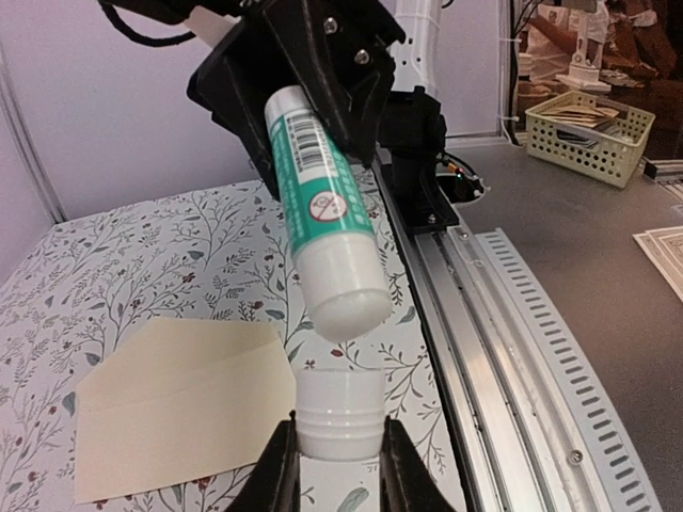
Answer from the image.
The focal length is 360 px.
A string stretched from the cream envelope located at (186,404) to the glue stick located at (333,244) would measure 26.6 cm.
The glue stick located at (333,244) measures 2.1 cm across.
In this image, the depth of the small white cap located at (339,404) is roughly 7.9 cm.
